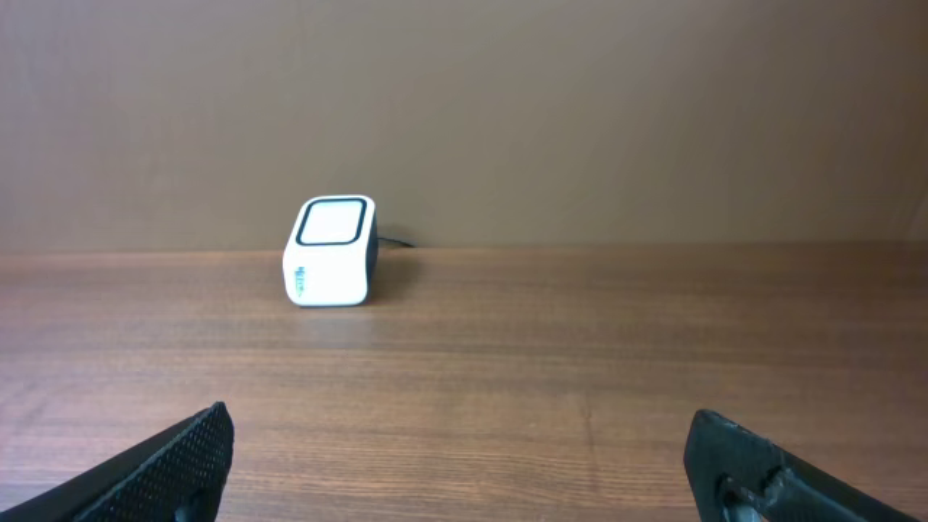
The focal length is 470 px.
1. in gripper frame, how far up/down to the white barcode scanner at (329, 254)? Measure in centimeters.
down 12.8
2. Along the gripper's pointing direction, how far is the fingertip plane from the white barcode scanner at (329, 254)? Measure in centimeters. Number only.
37.7
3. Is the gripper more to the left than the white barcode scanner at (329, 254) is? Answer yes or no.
No.
